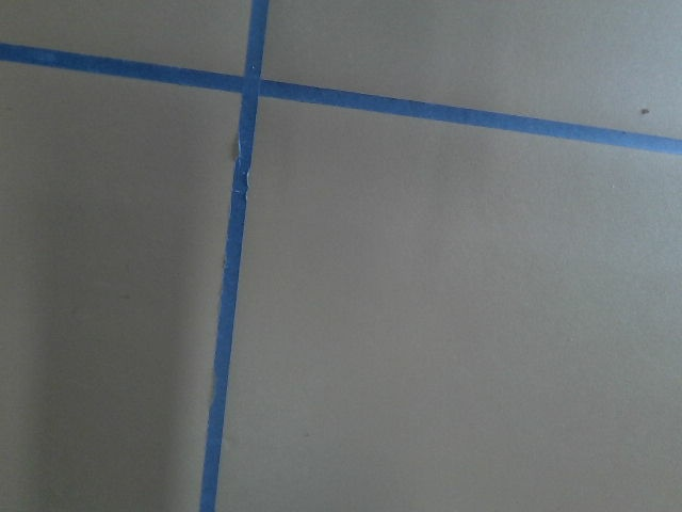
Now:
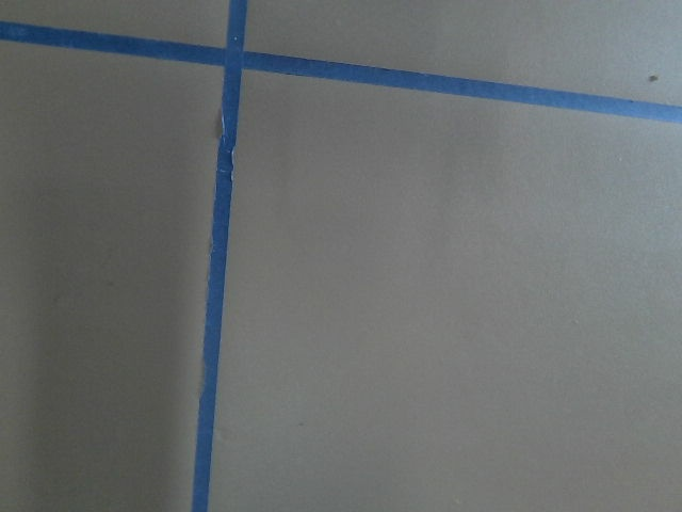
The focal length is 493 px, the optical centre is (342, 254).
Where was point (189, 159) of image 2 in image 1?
[206, 179]
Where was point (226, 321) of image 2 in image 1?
[237, 334]
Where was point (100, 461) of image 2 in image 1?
[112, 468]
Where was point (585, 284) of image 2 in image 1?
[580, 304]
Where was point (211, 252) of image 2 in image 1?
[225, 268]
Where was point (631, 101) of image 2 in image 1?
[624, 132]
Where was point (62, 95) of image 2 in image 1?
[87, 117]
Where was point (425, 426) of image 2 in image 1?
[426, 438]
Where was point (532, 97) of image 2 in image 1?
[531, 127]
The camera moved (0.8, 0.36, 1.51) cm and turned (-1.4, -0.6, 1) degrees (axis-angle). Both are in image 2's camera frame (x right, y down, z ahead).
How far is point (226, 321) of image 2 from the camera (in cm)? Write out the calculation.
Match in image 1: (237, 334)
Lens distortion: small
With the camera's turn undone = (237, 334) rotated by (1.4, 0.6, -1) degrees = (244, 323)
Parallax in x = 244 − 226 = 18 px
Pixels from centre = 244 − 342 = -98 px
Depth = (focal length × move right − pixels from centre × move ahead) / parallax = (493 × 0.8 − (-98) × 1.51) / 18 = (394.4 − (-147.98)) / 18 = 542.38 / 18 = 30.1 cm
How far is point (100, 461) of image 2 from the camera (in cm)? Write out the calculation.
Match in image 1: (112, 468)
Lens distortion: small
With the camera's turn undone = (112, 468) rotated by (1.4, 0.6, -1) degrees = (124, 457)
Parallax in x = 124 − 100 = 24 px
Pixels from centre = 124 − 342 = -218 px
Depth = (focal length × move right − pixels from centre × move ahead) / parallax = (493 × 0.8 − (-218) × 1.51) / 24 = (394.4 − (-329.18)) / 24 = 723.58 / 24 = 30.1 cm
